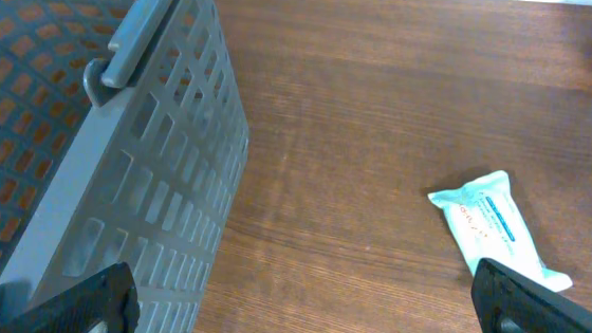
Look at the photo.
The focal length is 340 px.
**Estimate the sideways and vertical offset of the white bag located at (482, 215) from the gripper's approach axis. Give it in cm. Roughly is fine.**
18 cm to the right and 13 cm down

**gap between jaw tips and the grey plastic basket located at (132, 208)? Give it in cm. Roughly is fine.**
~14 cm

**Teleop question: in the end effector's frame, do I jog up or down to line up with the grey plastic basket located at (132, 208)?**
down

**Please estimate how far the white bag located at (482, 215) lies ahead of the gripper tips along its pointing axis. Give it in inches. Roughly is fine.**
~9 in

